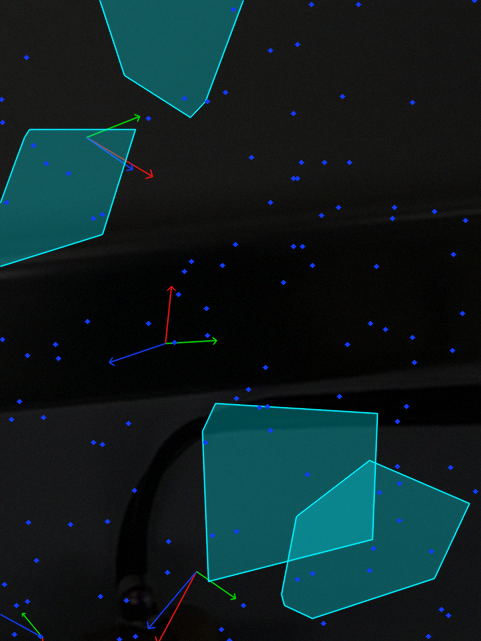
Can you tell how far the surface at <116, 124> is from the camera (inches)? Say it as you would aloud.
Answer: four inches
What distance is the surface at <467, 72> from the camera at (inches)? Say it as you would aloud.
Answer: four inches
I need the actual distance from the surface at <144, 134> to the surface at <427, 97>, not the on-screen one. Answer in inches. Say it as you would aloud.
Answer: one inch
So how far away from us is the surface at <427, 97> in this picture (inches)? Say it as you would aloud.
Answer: four inches
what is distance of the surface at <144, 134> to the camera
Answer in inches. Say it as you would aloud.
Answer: four inches
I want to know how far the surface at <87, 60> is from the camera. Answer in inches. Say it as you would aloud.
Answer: four inches
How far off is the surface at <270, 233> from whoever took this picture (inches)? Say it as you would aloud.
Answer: three inches
